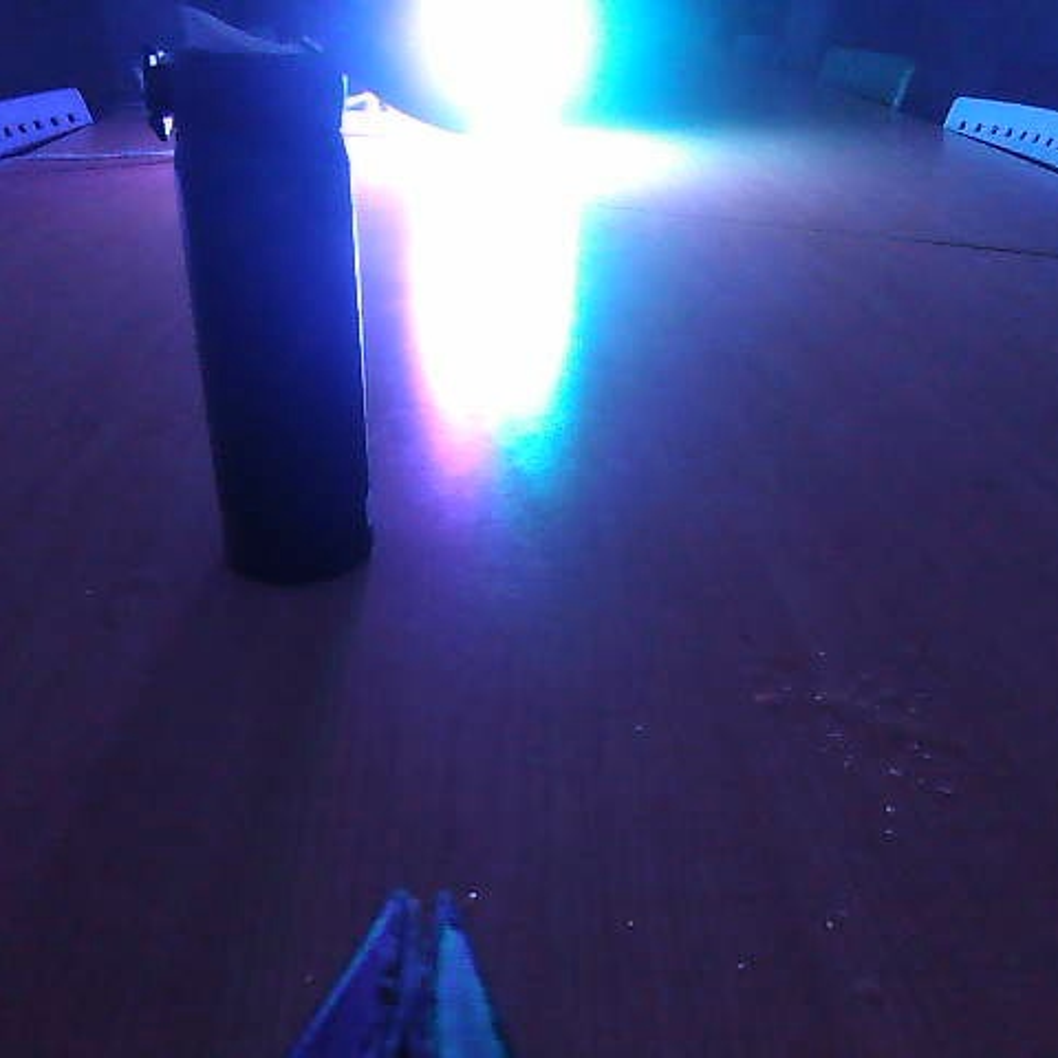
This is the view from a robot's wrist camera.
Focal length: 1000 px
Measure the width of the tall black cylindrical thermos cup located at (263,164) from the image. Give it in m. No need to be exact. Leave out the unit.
0.06
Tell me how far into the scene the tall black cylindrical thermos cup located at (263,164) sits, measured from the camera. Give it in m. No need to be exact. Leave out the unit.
0.34
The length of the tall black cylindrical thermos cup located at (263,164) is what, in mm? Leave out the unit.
206
